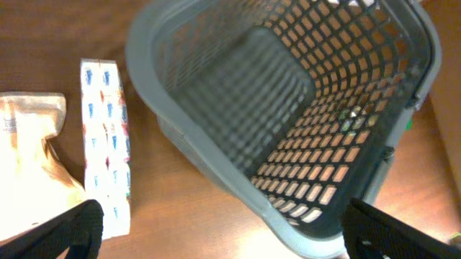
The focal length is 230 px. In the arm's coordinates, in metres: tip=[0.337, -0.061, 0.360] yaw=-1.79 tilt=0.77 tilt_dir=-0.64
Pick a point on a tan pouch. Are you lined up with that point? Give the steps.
Tan pouch: at (29, 158)
Going straight down, the gripper lands at: (155, 189)
Offset right in the image: about -0.186 m
Offset up in the image: about 0.045 m
Image right, in the arm's axes = (cos(yaw), sin(yaw)) = (cos(-1.79), sin(-1.79)) = (-0.217, -0.976)
Image up, in the arm's axes = (-sin(yaw), cos(yaw)) = (0.976, -0.217)
Move = offset right * image right + offset up * image up = -0.186 * (-0.217, -0.976) + 0.045 * (0.976, -0.217) = (0.084, 0.172) m
Target = tip + move = (0.337, -0.061) + (0.084, 0.172) = (0.421, 0.111) m
Distance to move = sqrt(0.084^2 + 0.172^2) = 0.191 m
Lined up (within 0.02 m)? 0.191 >= 0.02, so no
